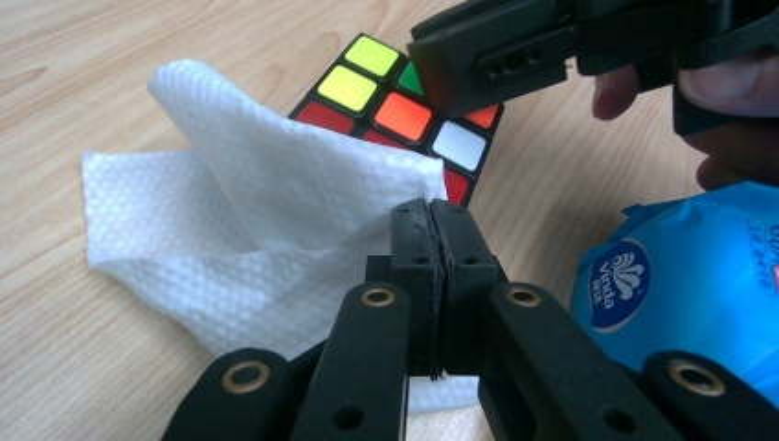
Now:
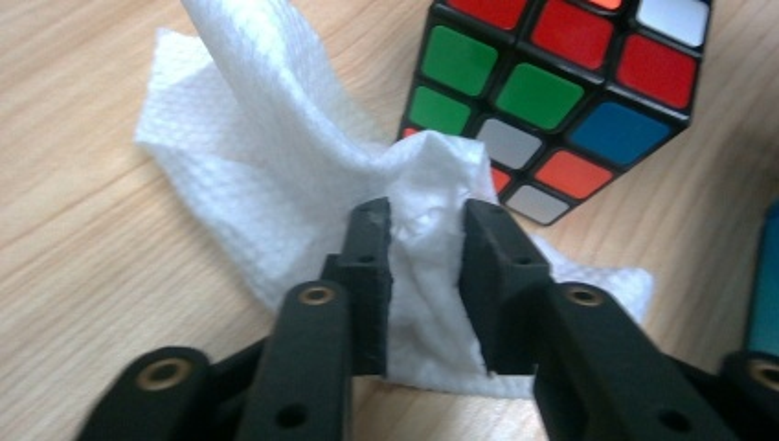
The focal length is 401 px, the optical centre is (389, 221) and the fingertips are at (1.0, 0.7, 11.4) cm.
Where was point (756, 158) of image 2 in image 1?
[570, 228]
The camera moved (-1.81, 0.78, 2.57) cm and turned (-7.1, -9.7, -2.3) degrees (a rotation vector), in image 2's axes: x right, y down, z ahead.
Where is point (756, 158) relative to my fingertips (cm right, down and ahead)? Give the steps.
In image 1: (570, 228)
Lens distortion: small
Corrected for the turn = (570, 228) rotated by (7.1, 9.7, 2.3) degrees = (661, 186)
Shift in x = 661 - 756 = -95 px
Pixels from centre = 661 - 389 = 272 px
Depth = (focal length * move right - pixels from centre * move ahead) / shift = (401 * (-1.81) - 272 * 2.57) / (-95) = (-725.81 - 699.04) / (-95) = -1424.85 / (-95) = 15.0 cm
Right of the camera ≈ 13.9 cm
Down from the camera ≈ -2.3 cm
From the fingertips = (right, down, depth) - fingertips = (13.9, -2.3, 15.0) - (1.0, 0.7, 11.4) = (12.9, -3.0, 3.6) cm
Between the fingers? no
